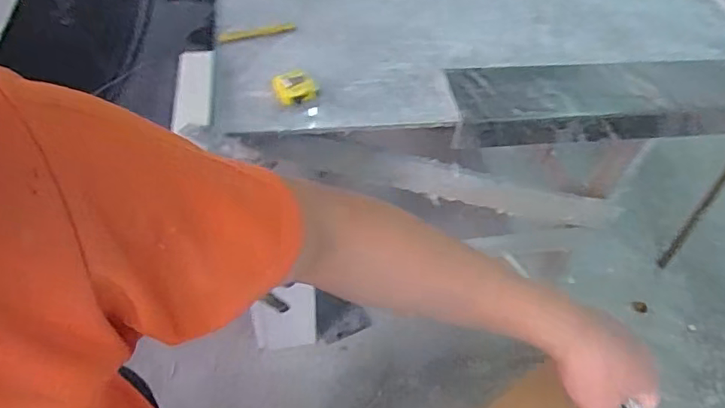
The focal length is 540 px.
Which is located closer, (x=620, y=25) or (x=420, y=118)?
(x=420, y=118)

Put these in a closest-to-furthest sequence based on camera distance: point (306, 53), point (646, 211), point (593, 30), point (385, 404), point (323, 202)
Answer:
point (323, 202) < point (306, 53) < point (593, 30) < point (385, 404) < point (646, 211)

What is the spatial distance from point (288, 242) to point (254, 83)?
61.0 cm

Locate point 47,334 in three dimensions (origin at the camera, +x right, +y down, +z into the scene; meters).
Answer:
(-0.120, 0.049, 0.204)

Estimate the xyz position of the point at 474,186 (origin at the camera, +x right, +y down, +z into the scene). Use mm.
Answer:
(248, -39, 1197)

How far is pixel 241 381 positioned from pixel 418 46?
1035mm

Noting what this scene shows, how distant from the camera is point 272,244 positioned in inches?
13.03

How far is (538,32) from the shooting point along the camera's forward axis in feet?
3.424

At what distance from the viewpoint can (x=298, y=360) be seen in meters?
1.558

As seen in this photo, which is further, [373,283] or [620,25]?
[620,25]

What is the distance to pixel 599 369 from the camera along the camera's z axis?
1.458 feet

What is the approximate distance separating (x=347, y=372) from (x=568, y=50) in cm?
103.4

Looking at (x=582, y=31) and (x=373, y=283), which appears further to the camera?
(x=582, y=31)

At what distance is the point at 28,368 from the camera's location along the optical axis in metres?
0.203

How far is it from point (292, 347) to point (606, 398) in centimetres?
122.4

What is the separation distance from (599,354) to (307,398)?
1.193 meters

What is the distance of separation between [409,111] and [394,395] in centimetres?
93.4

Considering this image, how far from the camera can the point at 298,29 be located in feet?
3.289

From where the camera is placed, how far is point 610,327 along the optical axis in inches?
18.71

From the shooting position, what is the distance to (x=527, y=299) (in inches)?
16.88

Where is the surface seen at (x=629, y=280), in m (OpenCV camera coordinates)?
(0.843, 0.241, 1.699)

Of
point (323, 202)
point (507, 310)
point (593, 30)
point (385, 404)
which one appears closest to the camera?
point (323, 202)

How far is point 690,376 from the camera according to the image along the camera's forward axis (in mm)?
1530
